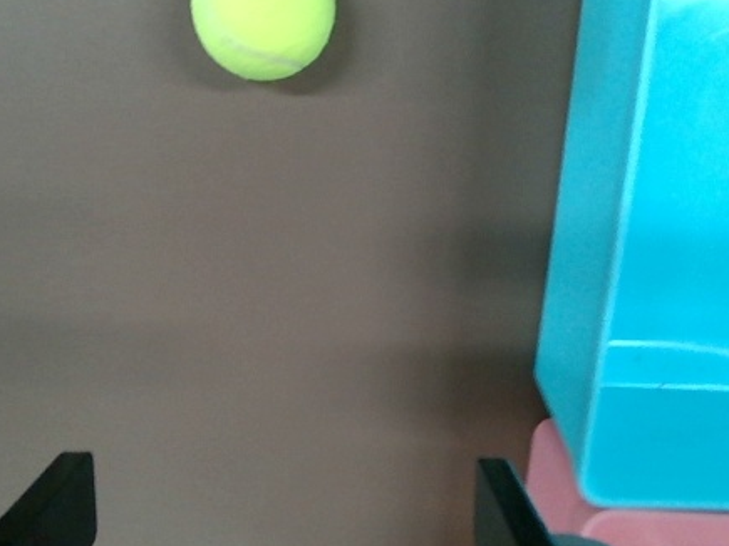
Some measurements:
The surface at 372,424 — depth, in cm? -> 40.5 centimetres
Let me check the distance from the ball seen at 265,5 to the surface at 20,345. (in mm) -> 254 millimetres
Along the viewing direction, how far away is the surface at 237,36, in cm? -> 28.5 centimetres
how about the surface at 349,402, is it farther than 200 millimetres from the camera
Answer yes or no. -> yes
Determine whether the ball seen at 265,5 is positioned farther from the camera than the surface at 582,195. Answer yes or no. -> no
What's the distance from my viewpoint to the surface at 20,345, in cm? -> 38.4 centimetres
